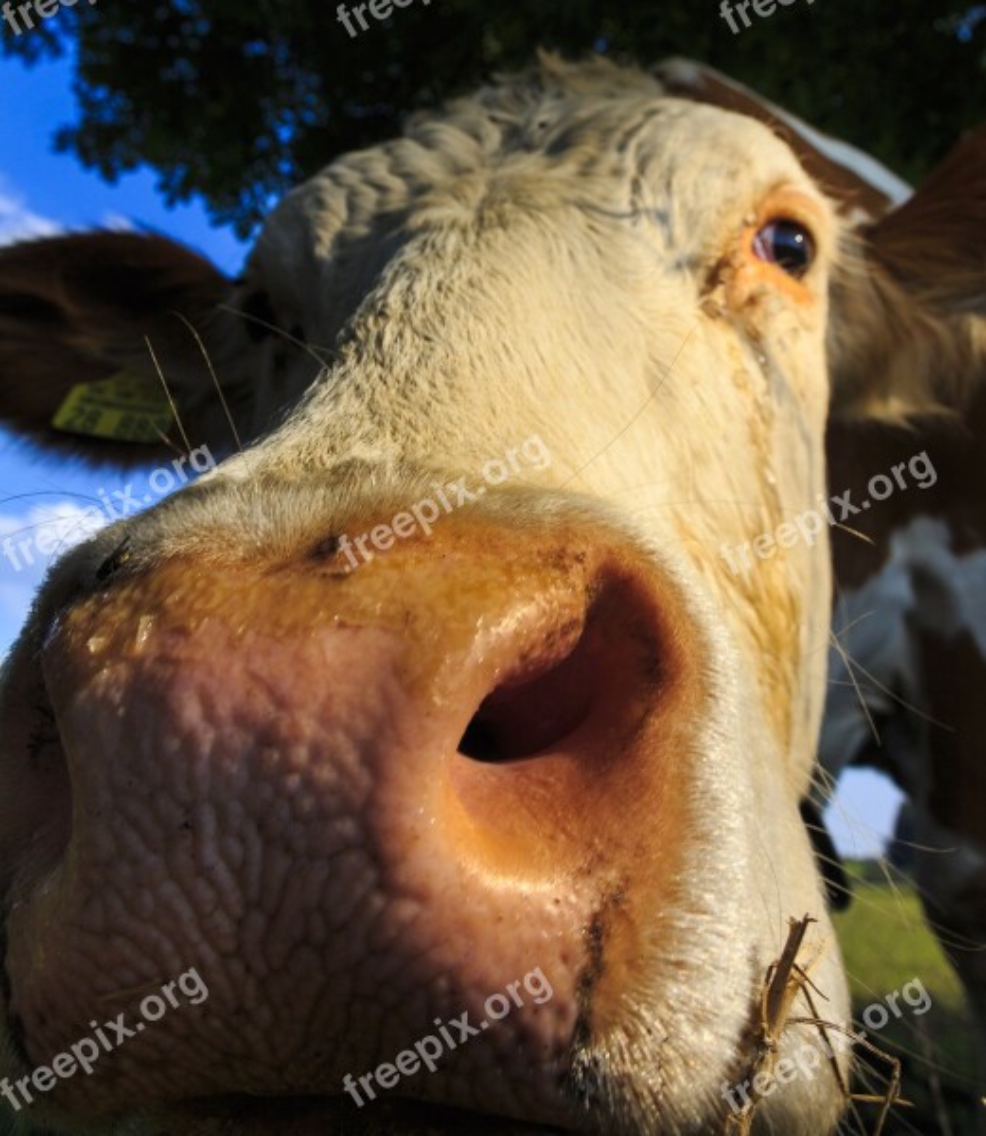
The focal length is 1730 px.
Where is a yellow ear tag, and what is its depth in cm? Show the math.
Location: (116, 409)
Edges: (55, 411), (169, 408)
Apparent size = sqrt((169 - 55)**2 + (411 - 408)**2) = 114 px
Actual size ~ 5.2 cm
Depth = focal length * actual size / apparent size = 1730 * 5.2 / 114 = 78.9 cm
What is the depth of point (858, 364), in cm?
73.7
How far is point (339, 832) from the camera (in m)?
0.386
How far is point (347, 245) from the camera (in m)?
0.623
